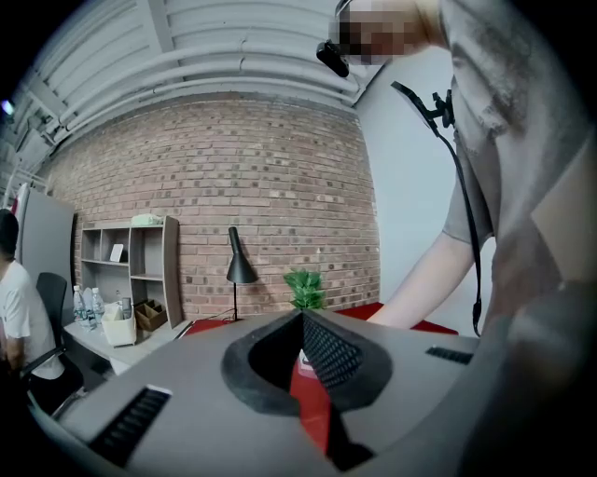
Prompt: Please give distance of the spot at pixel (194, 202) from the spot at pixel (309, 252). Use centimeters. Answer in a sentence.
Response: As the crow flies, the spot at pixel (194, 202) to the spot at pixel (309, 252) is 79.0 cm.

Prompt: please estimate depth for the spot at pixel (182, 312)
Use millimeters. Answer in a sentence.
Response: The z-distance from the camera to the spot at pixel (182, 312) is 667 mm.

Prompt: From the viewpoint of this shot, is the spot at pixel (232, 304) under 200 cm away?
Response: yes

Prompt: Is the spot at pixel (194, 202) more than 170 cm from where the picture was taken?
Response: no

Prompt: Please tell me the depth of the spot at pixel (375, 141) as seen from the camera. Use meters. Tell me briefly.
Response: The depth of the spot at pixel (375, 141) is 1.014 m.

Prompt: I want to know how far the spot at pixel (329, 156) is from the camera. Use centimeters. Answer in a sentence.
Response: The estimated depth of the spot at pixel (329, 156) from the camera is 100.4 cm.

